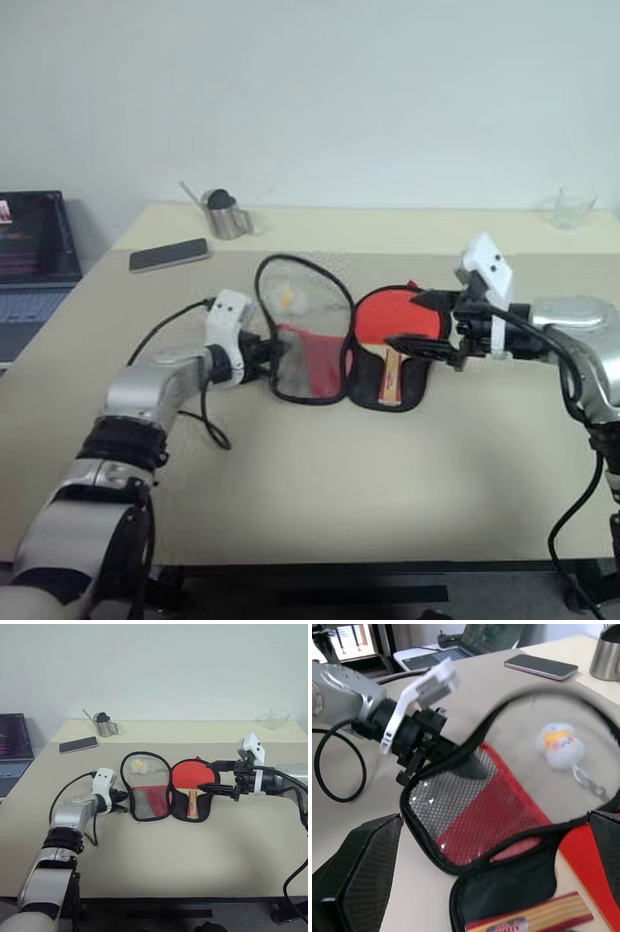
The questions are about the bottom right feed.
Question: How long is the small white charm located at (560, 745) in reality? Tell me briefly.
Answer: 2.5 in, roughly.

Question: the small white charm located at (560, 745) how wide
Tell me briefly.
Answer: About 1.7 in.

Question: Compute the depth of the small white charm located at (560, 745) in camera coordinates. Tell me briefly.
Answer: 13.7 in from the camera.

